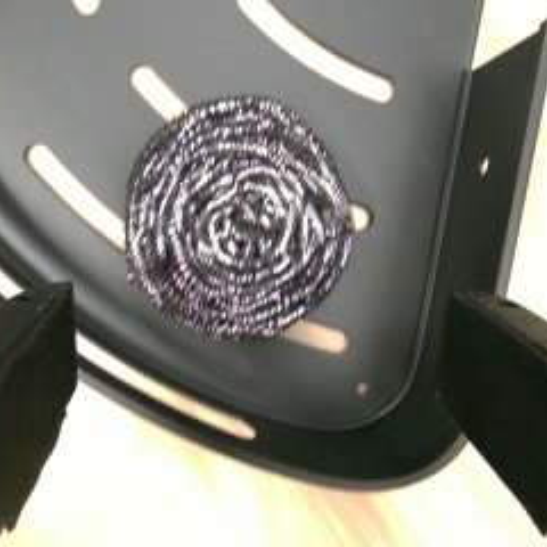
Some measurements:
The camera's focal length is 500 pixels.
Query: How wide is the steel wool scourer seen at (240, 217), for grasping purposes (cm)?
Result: Close to 5.6cm.
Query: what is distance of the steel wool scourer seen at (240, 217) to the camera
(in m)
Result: The camera is 0.120m from the steel wool scourer seen at (240, 217).
